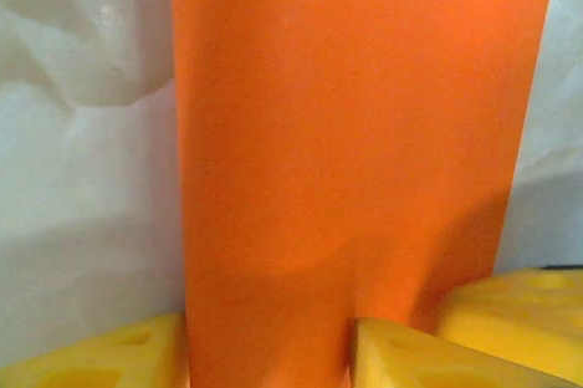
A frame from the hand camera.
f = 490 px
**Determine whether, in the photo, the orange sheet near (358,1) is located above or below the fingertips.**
Above.

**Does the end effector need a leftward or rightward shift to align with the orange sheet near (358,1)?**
Right.

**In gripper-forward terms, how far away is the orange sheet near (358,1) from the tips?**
0.5in.

